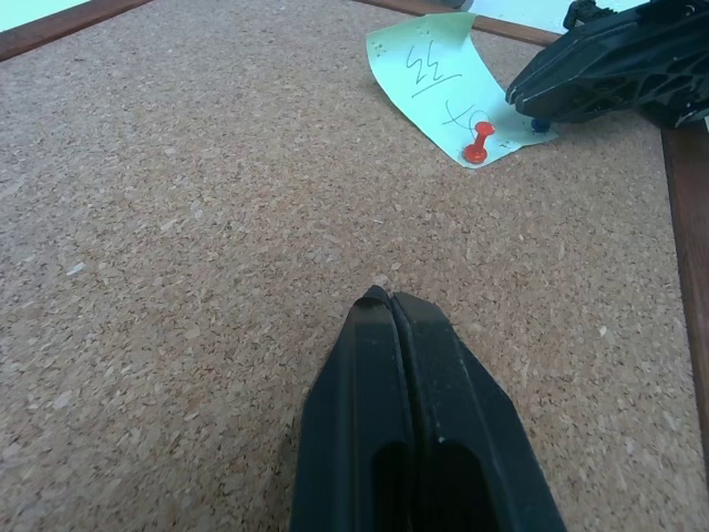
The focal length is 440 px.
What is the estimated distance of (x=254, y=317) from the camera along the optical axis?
4.09 inches

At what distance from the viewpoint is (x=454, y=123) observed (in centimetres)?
17.0

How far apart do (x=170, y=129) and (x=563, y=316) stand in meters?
0.138

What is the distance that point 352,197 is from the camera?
136 millimetres

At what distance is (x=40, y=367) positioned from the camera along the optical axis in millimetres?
91

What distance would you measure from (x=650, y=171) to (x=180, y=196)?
166 mm

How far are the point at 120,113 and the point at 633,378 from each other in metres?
0.178

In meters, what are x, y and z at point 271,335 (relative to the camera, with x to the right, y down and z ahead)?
(-0.019, 0.015, 0.101)

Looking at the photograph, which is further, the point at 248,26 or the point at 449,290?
the point at 248,26

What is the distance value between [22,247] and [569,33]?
189 mm

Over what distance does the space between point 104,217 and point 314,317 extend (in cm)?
6.7

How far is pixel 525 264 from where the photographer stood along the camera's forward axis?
12.4 centimetres

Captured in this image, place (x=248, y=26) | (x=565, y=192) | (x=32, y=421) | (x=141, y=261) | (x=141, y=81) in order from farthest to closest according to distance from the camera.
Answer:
(x=248, y=26) > (x=141, y=81) > (x=565, y=192) > (x=141, y=261) > (x=32, y=421)

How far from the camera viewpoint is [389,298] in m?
0.103

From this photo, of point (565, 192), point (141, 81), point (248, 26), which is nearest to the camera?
point (565, 192)

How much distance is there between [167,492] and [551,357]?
8.7 cm

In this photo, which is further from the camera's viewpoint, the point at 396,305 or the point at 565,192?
the point at 565,192

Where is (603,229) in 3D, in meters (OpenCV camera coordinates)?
(0.078, -0.013, 0.137)

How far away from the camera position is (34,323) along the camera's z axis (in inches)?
3.85

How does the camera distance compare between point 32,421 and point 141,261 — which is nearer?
point 32,421

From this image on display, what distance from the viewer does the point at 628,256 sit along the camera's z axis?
0.427ft

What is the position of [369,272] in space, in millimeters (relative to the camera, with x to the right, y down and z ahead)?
(4, 0, 116)

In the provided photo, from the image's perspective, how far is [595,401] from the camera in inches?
3.85
